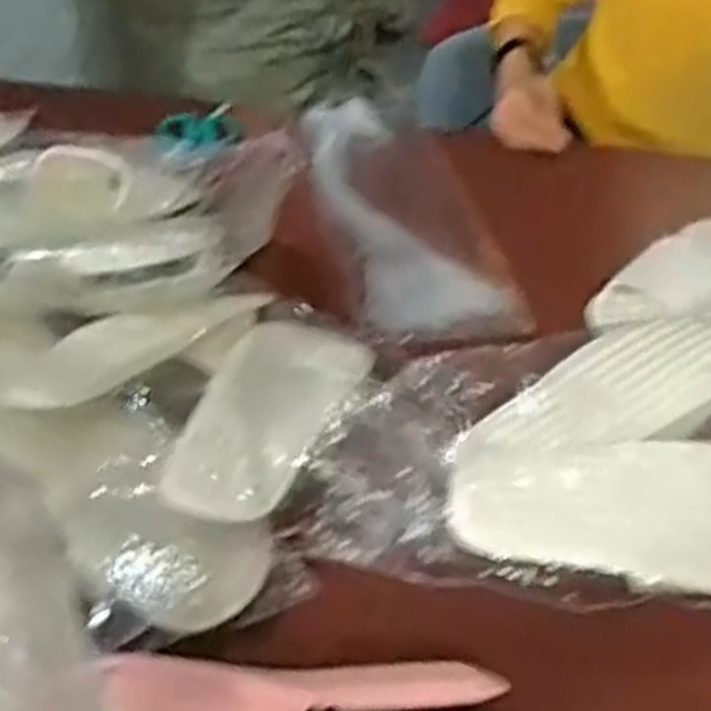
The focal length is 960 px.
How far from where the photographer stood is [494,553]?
57.2 centimetres

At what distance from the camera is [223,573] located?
57.8cm

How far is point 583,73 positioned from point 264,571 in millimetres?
924

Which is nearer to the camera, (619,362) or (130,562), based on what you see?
(130,562)

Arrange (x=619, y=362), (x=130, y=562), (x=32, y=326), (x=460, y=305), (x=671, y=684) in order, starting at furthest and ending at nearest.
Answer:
(x=460, y=305) → (x=32, y=326) → (x=619, y=362) → (x=671, y=684) → (x=130, y=562)

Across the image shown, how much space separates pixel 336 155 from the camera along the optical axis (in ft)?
3.294

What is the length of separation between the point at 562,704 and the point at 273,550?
21.0 cm

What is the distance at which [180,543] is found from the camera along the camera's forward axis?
0.576 meters

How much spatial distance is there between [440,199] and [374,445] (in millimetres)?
400

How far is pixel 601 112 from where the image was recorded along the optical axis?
4.167 ft

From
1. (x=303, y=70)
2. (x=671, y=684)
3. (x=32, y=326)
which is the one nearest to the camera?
(x=671, y=684)

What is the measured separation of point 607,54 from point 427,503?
83.6cm

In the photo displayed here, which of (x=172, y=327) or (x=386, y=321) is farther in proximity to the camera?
(x=386, y=321)

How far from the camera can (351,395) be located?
66.6 cm

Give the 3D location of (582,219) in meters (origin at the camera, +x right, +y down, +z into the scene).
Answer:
(0.223, -0.134, 0.922)

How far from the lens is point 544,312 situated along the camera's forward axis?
836 mm

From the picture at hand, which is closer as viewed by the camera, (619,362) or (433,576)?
(433,576)

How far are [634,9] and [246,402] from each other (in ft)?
2.633

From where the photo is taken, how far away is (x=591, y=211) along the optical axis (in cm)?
92.8

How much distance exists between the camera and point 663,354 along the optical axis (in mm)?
663

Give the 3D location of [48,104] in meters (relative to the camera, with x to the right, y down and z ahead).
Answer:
(-0.325, -0.268, 1.042)

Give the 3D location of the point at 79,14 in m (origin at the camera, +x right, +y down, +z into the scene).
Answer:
(-0.691, -0.857, 2.433)

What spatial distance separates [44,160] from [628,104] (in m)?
0.740
